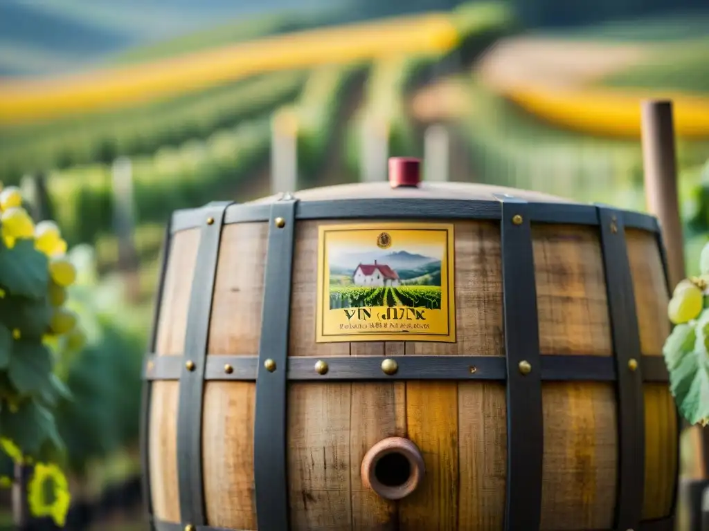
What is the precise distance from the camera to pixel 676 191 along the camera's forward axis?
337 cm

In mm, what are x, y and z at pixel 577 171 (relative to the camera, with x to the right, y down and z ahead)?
(1835, -773, 8516)

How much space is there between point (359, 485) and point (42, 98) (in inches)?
319

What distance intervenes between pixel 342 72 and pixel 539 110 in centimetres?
212

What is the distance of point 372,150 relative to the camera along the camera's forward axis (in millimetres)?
9023

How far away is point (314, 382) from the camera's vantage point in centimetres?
242

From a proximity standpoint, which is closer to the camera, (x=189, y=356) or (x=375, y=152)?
(x=189, y=356)

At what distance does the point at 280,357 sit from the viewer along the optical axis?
2.43 meters

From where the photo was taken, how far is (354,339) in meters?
2.41

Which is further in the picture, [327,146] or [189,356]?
[327,146]

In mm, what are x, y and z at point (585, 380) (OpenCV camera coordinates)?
(555, 277, 2484)

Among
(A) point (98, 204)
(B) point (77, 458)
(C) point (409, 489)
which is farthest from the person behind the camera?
(A) point (98, 204)

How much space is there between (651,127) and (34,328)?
2.06m

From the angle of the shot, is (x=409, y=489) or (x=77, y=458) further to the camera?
(x=77, y=458)

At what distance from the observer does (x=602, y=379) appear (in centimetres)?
250

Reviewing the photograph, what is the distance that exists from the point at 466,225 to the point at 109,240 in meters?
6.66

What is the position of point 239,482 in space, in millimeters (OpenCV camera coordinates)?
(-279, 529, 2518)

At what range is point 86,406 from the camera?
6098 mm

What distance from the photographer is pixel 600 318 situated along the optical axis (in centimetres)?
256

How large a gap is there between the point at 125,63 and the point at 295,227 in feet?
25.4

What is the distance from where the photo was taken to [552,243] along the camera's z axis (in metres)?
2.56

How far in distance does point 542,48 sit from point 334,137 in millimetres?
1999

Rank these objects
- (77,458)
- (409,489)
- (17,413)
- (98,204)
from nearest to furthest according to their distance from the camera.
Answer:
(409,489) → (17,413) → (77,458) → (98,204)
